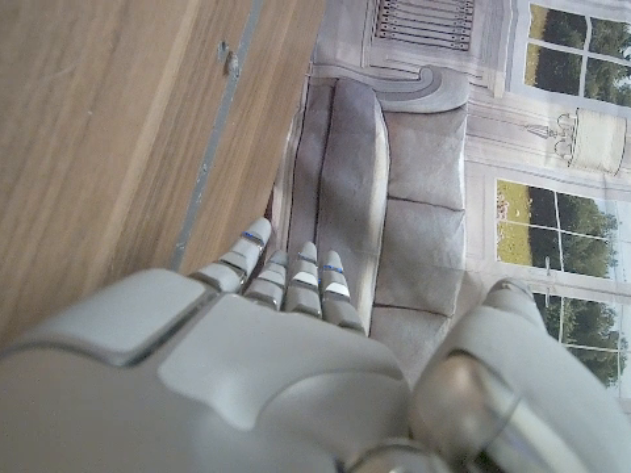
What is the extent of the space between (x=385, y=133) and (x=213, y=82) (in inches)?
13.85

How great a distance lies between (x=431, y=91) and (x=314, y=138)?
24.0 centimetres

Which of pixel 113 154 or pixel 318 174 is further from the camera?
pixel 318 174

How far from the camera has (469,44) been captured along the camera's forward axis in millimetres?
541

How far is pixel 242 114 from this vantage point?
0.313m

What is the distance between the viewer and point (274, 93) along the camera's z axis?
1.281 feet

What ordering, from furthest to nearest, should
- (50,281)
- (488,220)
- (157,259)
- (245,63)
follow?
(488,220)
(245,63)
(157,259)
(50,281)

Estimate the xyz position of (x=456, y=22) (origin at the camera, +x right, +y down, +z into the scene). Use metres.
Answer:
(0.278, -0.386, 0.548)

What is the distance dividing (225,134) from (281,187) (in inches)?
9.77

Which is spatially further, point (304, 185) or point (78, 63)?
point (304, 185)

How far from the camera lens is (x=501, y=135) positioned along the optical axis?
526mm

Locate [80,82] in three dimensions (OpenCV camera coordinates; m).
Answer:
(-0.097, -0.060, 0.142)

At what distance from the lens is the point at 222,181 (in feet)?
1.035

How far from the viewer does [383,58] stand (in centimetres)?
55.6

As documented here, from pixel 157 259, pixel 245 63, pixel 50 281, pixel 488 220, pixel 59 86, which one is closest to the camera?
pixel 59 86

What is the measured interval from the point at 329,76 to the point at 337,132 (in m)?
0.102

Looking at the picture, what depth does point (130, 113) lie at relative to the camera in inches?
6.87

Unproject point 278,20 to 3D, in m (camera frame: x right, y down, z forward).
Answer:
(-0.038, -0.217, 0.334)

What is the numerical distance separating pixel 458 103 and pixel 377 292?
0.367 m

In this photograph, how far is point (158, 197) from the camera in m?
0.218

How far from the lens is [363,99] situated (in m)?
0.540

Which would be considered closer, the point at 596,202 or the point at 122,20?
the point at 122,20

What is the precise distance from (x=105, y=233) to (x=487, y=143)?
1.925 ft
